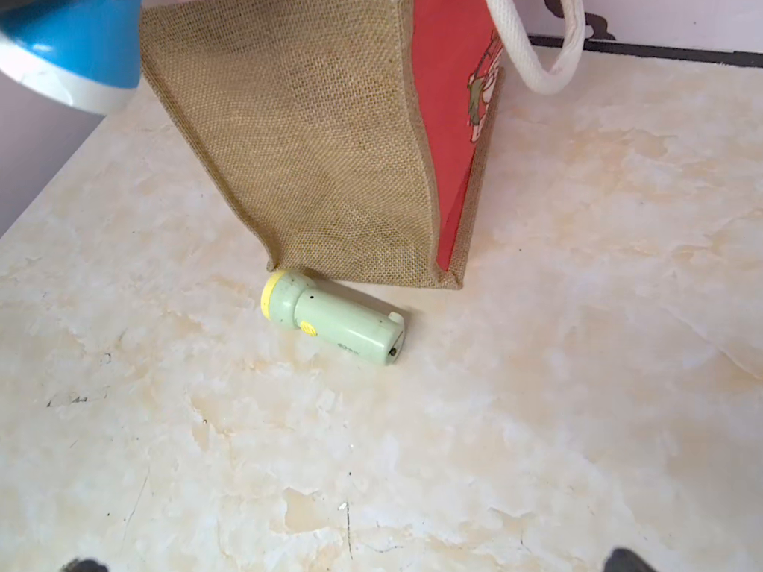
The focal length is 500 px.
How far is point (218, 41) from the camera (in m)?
0.29
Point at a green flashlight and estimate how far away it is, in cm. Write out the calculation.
Location: (300, 306)
Endpoints: (263, 288), (402, 344)
Size in the image = sqrt((402 - 263)**2 + (344 - 288)**2) = 150 px
Actual size ~ 12.5 cm
Distance = focal length * actual size / size in the image = 500 * 12.5 / 150 = 41.7 cm
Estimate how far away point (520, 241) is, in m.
0.43
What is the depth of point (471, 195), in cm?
45.4
